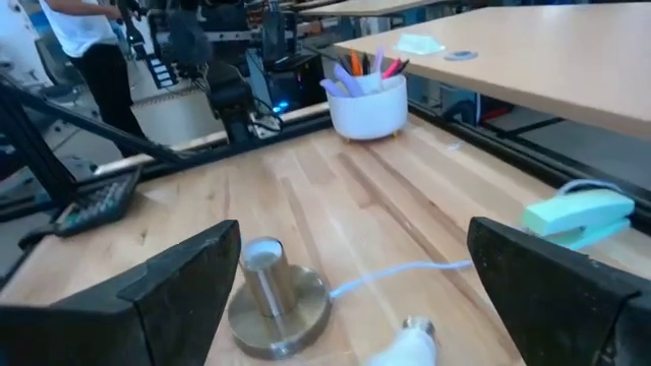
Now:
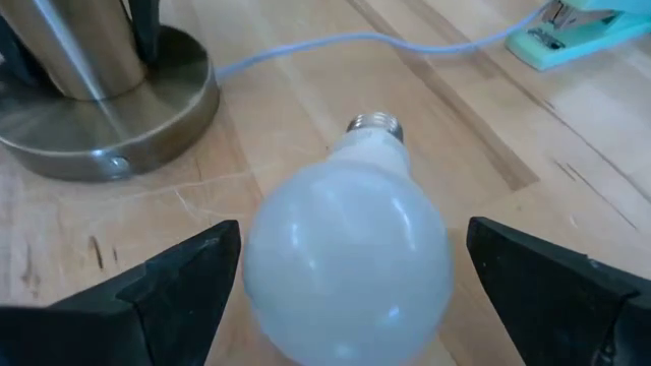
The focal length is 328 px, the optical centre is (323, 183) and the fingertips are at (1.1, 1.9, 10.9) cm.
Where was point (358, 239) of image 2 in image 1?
out of view
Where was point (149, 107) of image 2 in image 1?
[298, 318]
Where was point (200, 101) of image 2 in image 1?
[322, 313]
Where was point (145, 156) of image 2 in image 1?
[296, 345]
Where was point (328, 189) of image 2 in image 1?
out of view
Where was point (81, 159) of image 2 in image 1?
[266, 349]
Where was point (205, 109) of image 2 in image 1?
[325, 316]
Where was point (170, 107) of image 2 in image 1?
[308, 318]
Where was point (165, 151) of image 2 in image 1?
[306, 341]
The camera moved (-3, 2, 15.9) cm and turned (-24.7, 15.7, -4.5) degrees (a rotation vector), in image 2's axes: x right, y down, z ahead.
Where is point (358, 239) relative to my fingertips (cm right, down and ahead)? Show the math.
Match in image 1: out of view, so can't triangulate
Estimated depth ~ 8.5 cm
Right of the camera = (x - centre x) * depth / focal length = (358 - 323) * 8.5 / 328 = 0.9 cm
Down from the camera = (y - centre y) * depth / focal length = (239 - 183) * 8.5 / 328 = 1.5 cm
Offset = (right, down, depth) - fingertips = (0.9, 1.5, 8.5) - (1.1, 1.9, 10.9) = (-0.2, -0.4, -2.4) cm
If I closed now, would that point be between the fingertips? maybe
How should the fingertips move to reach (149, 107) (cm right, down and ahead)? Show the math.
Match in image 1: (298, 318)
Lens distortion: small
Corrected for the turn = (298, 318) rotated by (24.7, -15.7, 4.5) degrees = (203, 167)
Shift in y = 167 - 107 = 60 px
Pixels from centre = 167 - 183 = -16 px
Depth = (focal length * move down - pixels from centre * move ahead) / shift = (328 * 2 - (-16) * 15.9) / 60 = (656 - (-254.4)) / 60 = 910.4 / 60 = 15.2 cm
Right of the camera ~ -8.2 cm
Down from the camera ~ -3.6 cm
Offset = (right, down, depth) - fingertips = (-8.2, -3.6, 15.2) - (1.1, 1.9, 10.9) = (-9.3, -5.5, 4.3) cm
If I closed now, would that point be between the fingertips? no
